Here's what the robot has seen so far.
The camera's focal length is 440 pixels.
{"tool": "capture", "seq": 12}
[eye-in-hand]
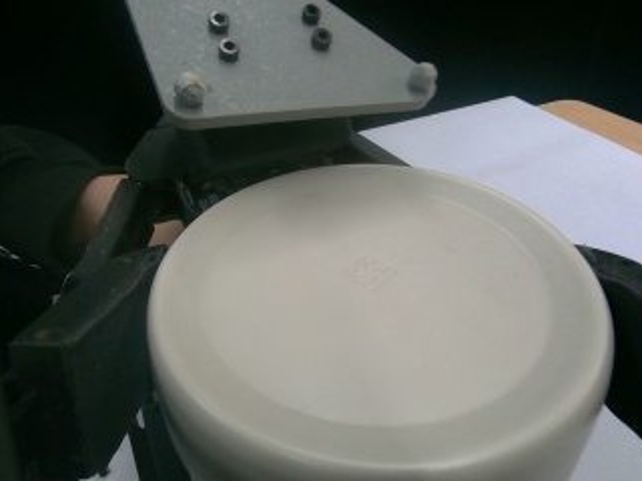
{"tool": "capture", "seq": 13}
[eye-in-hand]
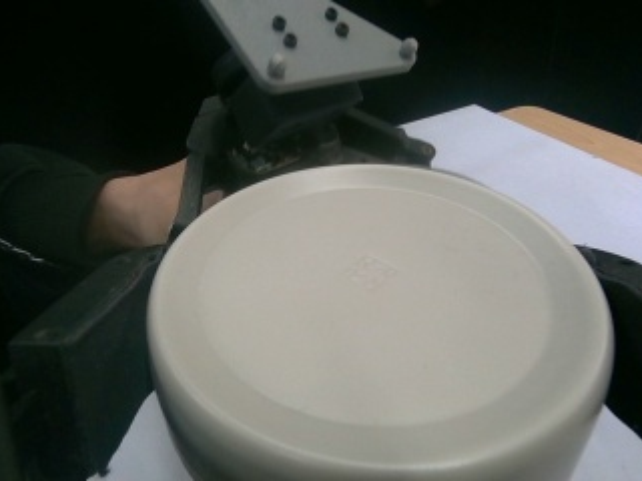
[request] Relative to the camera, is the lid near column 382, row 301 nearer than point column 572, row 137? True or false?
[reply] True.
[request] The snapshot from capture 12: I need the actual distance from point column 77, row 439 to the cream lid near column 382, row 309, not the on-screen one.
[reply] My estimate is 4.8 centimeters.
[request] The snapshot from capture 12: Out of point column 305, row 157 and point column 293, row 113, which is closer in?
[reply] Point column 293, row 113, I think.
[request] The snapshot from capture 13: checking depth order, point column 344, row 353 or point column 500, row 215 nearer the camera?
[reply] Point column 344, row 353, by the look of it.
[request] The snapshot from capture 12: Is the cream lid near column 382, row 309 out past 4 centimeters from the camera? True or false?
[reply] True.
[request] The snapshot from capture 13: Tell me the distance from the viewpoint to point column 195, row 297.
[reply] It's 7.3 centimeters away.
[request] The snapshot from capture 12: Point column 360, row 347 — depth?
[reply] Estimated at 6.5 centimeters.
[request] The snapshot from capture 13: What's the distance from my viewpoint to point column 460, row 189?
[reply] Somewhere near 9.3 centimeters.
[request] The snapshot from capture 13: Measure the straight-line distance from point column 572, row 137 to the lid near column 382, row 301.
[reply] It's about 55.9 centimeters.
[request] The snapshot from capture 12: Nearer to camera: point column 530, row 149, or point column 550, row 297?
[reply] Pretty sure it's point column 550, row 297.
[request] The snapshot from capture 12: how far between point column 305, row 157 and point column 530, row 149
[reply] Roughly 40.8 centimeters in a straight line.
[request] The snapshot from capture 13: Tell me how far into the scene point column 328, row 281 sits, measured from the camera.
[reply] Close to 7.5 centimeters.
